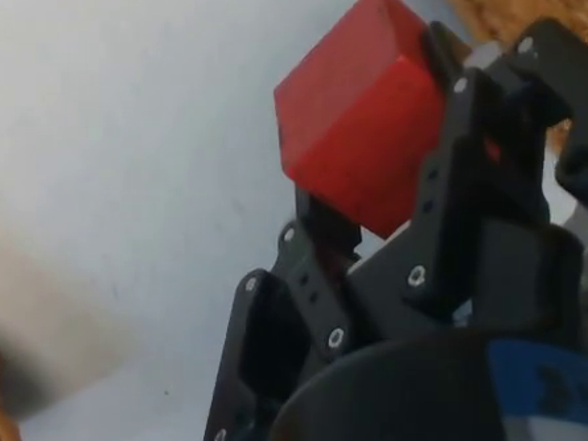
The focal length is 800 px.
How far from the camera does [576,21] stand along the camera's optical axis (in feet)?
1.16

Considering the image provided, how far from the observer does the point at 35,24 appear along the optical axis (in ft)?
1.23

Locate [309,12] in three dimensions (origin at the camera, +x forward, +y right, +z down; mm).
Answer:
(368, 7, -95)

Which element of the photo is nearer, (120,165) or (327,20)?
(327,20)

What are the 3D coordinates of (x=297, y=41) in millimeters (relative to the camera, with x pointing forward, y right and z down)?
(376, 2, -84)

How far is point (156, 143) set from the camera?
413 millimetres

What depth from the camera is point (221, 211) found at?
0.44 meters

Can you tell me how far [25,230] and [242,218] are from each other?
0.12 m

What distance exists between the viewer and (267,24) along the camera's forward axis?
372mm

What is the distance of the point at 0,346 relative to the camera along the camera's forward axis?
1.672 feet

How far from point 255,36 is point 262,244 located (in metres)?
0.13

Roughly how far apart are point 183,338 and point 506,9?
290 millimetres

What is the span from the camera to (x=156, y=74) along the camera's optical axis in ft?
1.27

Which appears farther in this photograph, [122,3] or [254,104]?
[254,104]

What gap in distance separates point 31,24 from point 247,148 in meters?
0.12

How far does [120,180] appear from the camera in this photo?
1.402 ft
